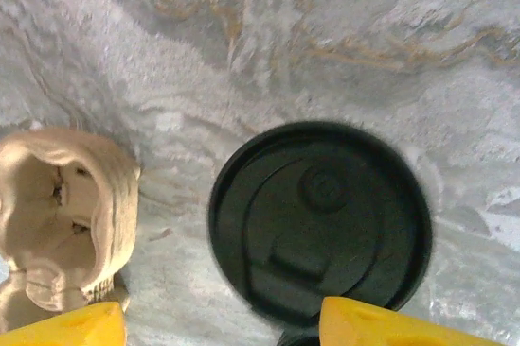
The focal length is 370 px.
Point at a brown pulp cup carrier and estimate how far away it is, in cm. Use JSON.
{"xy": [62, 186], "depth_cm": 28.7}
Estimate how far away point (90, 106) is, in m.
0.308
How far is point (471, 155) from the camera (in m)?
0.218
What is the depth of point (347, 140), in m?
0.133
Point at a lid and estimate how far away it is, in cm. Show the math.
Pixel: (318, 215)
Opposite edges: (212, 244), (424, 198)
Apparent size = sqrt((424 - 212)^2 + (244 - 198)^2) = 217 px
Actual size ≈ 8.2 cm
Depth = focal length * actual size / apparent size = 370 * 8.2 / 217 = 14.0 cm
